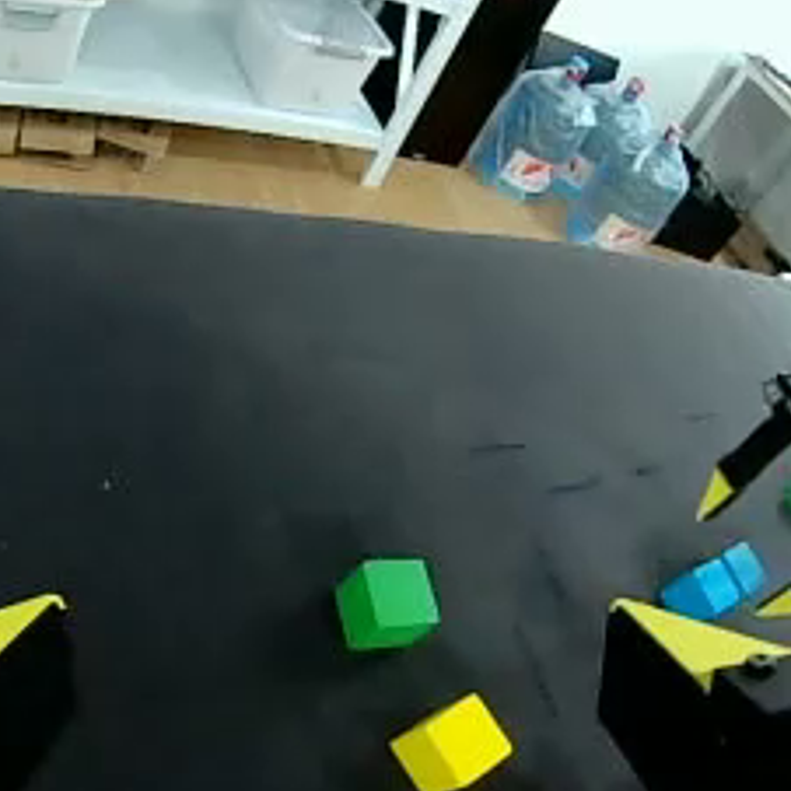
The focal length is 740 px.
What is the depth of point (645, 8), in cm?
221.5
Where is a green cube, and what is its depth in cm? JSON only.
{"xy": [390, 607], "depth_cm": 28.4}
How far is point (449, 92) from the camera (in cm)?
189.6
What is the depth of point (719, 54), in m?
2.419
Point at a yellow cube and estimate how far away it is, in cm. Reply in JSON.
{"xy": [453, 747], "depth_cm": 24.9}
